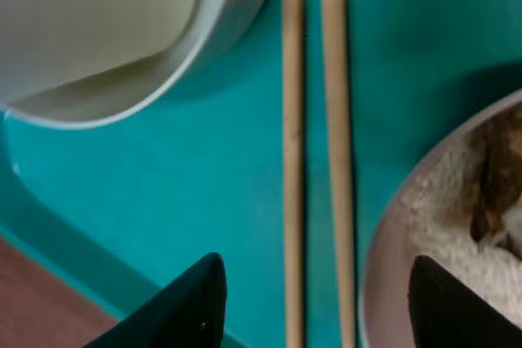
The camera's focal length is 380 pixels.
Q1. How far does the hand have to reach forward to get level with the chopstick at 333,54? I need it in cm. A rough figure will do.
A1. 5cm from the fingertips.

